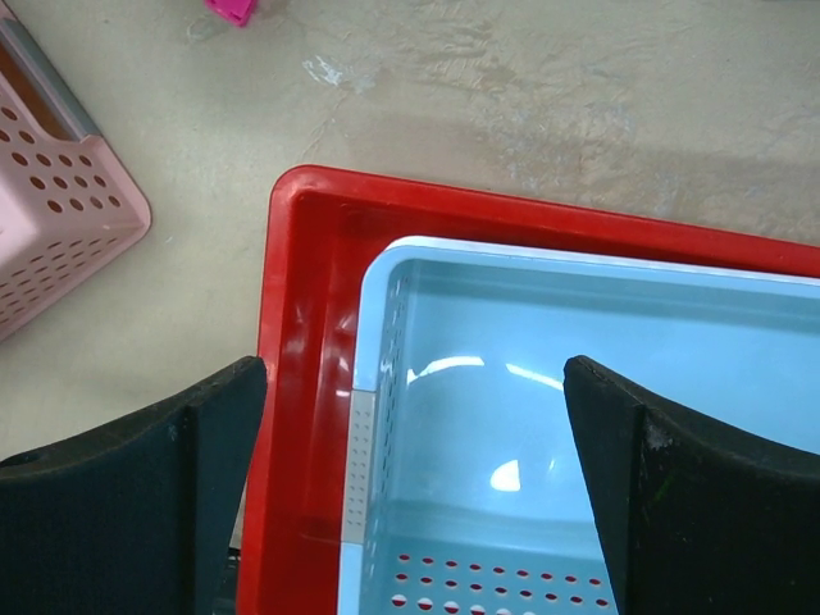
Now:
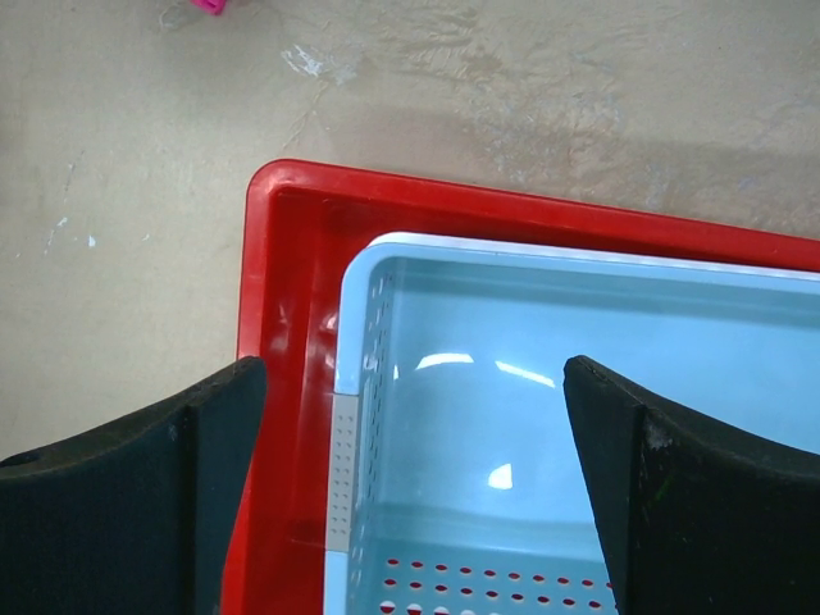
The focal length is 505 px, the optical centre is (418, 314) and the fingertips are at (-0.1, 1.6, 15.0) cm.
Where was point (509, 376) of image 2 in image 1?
[518, 378]
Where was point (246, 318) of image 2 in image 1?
[267, 318]
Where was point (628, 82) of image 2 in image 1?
[638, 93]
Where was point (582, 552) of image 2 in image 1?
[589, 552]
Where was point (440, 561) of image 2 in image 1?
[450, 558]
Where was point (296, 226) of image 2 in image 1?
[316, 229]
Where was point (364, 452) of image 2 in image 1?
[378, 448]
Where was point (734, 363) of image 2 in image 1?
[739, 366]
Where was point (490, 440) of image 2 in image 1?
[499, 439]
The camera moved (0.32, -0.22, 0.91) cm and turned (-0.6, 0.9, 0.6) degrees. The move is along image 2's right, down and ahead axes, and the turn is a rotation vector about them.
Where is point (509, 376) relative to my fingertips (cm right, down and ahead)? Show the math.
In image 1: (518, 378)
Lens distortion: small
Without the rotation = (518, 378) rotated by (0.6, -0.9, -0.6) degrees = (510, 371)
Disparity in y = 371 - 376 = -5 px, too small to triangulate
Depth by eye ≈ 29.5 cm
Right of the camera = (x - centre x) · depth / focal length = (509 - 418) · 29.5 / 505 = 5.3 cm
Down from the camera = (y - centre y) · depth / focal length = (376 - 314) · 29.5 / 505 = 3.6 cm
Offset = (right, down, depth) - fingertips = (5.3, 3.6, 29.5) - (-0.1, 1.6, 15.0) = (5.4, 2.0, 14.5) cm
If I closed now, would that point be between the fingertips? no
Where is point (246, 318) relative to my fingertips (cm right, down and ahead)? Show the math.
In image 1: (267, 318)
Lens distortion: small
Without the rotation = (267, 318) rotated by (0.6, -0.9, -0.6) degrees = (258, 314)
Disparity in x = 258 - 246 = 12 px
Pixels from centre = 258 - 418 = -160 px
Depth = (focal length · move right - pixels from centre · move ahead) / disparity = (505 · 0.32 - (-160) · 0.91) / 12 = (161.6 - (-145.6)) / 12 = 307.2 / 12 = 25.6 cm
Right of the camera = (x - centre x) · depth / focal length = (246 - 418) · 25.6 / 505 = -8.7 cm
Down from the camera = (y - centre y) · depth / focal length = (318 - 314) · 25.6 / 505 = 0.2 cm
Offset = (right, down, depth) - fingertips = (-8.7, 0.2, 25.6) - (-0.1, 1.6, 15.0) = (-8.6, -1.4, 10.6) cm
If I closed now, would that point be between the fingertips? no
